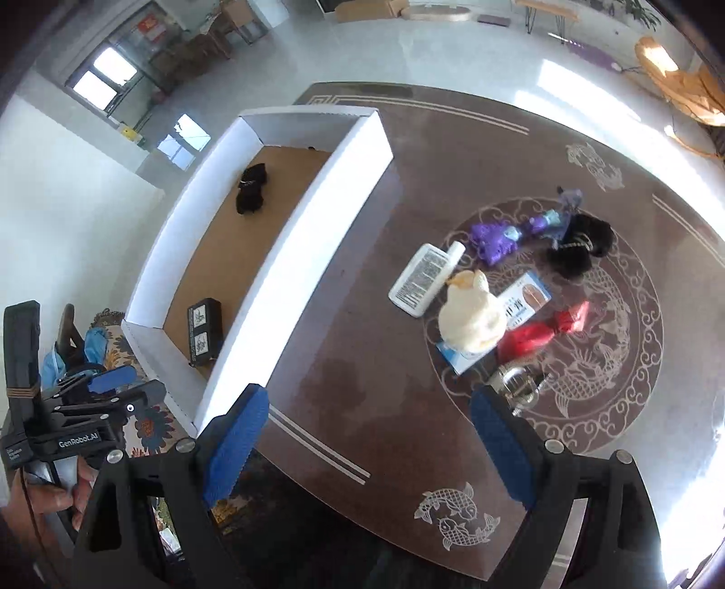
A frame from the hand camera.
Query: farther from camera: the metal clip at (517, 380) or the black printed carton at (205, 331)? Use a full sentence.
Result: Between the black printed carton at (205, 331) and the metal clip at (517, 380), the one that lies farther from the camera is the black printed carton.
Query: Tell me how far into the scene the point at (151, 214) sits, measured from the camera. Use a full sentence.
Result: Relative to the camera, the point at (151, 214) sits at a depth of 60.3in.
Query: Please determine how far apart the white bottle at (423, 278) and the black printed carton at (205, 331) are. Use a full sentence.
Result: The real-world distance between the white bottle at (423, 278) and the black printed carton at (205, 331) is approximately 13.2in.
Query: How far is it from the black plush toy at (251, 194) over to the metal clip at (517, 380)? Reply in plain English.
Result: Straight-line distance, the black plush toy at (251, 194) to the metal clip at (517, 380): 18.9in.
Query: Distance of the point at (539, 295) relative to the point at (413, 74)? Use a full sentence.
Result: The real-world distance between the point at (413, 74) and the point at (539, 295) is approximately 23.7in.
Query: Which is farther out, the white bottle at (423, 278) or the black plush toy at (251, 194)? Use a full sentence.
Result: Checking the white bottle at (423, 278) against the black plush toy at (251, 194), the farther from the camera turns out to be the black plush toy.
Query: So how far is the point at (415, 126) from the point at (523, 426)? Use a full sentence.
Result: The Euclidean distance from the point at (415, 126) to the point at (523, 426) measures 19.0in.
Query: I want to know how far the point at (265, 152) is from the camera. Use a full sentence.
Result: The picture puts the point at (265, 152) at a depth of 19.2in.
